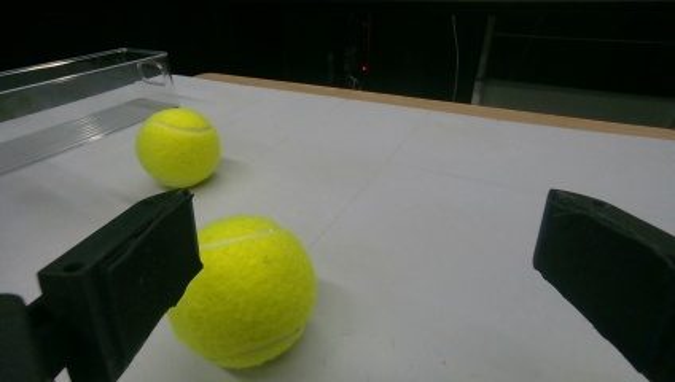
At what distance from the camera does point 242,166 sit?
329 millimetres

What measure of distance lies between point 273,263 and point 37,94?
0.352 metres

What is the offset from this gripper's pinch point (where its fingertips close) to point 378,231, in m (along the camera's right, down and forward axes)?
(0.020, 0.019, 0.130)

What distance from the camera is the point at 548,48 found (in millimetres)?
1355

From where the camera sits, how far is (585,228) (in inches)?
2.93

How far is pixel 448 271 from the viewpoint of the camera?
0.209 meters

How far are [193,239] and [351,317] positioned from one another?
0.393 ft

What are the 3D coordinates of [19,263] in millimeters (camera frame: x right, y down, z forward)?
(-209, 47, 226)

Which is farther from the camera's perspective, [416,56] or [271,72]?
[416,56]

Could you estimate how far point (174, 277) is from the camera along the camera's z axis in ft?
0.255

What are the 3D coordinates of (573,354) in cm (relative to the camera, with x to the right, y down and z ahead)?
(11.3, 7.7, 16.3)

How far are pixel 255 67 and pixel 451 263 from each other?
4.733ft

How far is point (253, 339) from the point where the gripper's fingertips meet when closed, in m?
0.065

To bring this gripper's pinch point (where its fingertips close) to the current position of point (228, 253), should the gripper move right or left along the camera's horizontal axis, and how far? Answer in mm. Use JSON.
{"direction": "left", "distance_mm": 51}

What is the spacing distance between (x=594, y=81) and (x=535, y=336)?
60.38 inches

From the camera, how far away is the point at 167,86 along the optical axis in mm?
454

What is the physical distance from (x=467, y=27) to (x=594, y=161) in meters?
1.358

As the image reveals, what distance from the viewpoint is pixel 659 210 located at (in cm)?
25.3

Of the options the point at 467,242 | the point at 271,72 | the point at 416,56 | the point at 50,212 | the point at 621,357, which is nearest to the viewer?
the point at 621,357

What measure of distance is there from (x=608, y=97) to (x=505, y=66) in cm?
39.7

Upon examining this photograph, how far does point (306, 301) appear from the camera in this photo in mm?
148

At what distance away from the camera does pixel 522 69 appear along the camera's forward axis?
4.693ft

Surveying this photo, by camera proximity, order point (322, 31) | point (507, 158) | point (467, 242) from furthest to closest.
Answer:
point (322, 31) → point (507, 158) → point (467, 242)

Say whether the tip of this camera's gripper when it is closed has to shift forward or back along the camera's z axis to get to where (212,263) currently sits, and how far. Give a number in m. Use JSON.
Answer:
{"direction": "forward", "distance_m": 0.021}

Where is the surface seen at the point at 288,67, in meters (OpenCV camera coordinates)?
(-0.203, -0.538, 1.492)

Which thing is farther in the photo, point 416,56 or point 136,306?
point 416,56

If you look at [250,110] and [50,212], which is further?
[250,110]
